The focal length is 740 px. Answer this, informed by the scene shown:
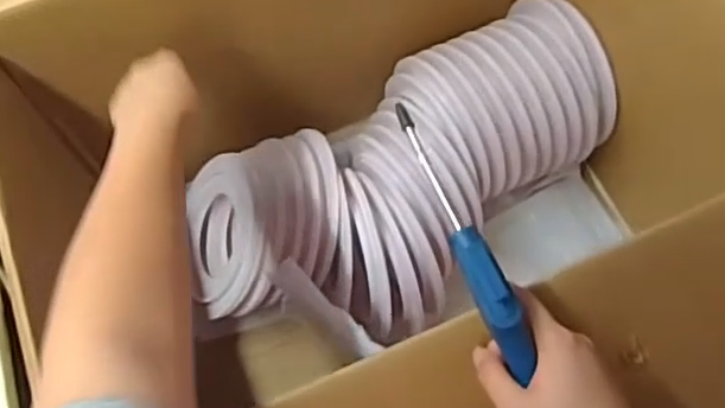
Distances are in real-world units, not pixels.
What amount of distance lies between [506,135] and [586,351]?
16.89 inches

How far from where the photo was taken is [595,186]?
0.954 meters

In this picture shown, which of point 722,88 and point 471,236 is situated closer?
point 471,236

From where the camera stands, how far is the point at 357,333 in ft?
2.321

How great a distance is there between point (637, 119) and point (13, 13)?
0.651 metres

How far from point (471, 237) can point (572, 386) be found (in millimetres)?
105

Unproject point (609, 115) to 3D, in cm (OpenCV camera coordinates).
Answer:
(28.8, -10.3, 85.7)

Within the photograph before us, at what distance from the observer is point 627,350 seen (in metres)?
0.554

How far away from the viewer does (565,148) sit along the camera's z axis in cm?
86.2

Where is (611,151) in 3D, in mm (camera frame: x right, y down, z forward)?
(313, -66, 922)

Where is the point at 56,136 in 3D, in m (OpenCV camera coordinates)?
(-0.318, -0.070, 0.769)

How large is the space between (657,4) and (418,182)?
0.963 feet

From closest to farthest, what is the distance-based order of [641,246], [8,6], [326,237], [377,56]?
[641,246], [8,6], [326,237], [377,56]

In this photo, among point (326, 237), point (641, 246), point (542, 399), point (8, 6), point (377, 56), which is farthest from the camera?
point (377, 56)

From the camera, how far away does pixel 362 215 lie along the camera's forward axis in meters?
0.777

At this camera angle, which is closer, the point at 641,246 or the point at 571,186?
the point at 641,246

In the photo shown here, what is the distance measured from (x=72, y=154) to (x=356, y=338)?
36.6cm

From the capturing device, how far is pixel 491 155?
84.3 centimetres

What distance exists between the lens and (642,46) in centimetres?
76.6

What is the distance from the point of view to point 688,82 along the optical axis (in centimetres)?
71.3

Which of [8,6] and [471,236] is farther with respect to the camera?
[8,6]

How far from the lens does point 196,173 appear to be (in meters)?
0.927

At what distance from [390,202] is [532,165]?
7.61 inches
